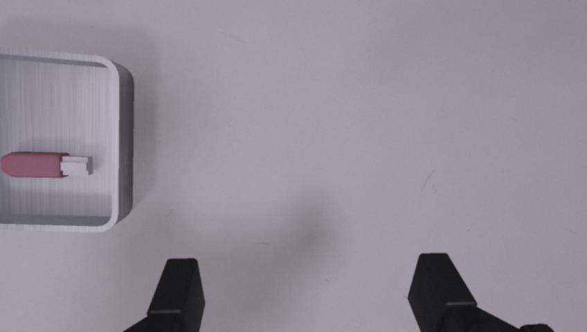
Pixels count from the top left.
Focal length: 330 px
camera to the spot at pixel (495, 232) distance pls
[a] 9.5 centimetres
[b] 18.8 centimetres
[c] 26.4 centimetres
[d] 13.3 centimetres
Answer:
c
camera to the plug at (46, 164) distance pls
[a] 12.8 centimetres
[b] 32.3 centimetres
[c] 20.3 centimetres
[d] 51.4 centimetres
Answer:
c
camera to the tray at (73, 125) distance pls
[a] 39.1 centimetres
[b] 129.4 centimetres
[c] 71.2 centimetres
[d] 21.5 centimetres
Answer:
d
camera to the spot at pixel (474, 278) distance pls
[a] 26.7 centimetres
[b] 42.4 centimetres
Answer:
a
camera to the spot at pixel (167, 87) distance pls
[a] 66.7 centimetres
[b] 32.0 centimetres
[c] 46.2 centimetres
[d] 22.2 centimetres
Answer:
d
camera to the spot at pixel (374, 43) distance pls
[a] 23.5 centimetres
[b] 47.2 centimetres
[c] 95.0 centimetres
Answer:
a
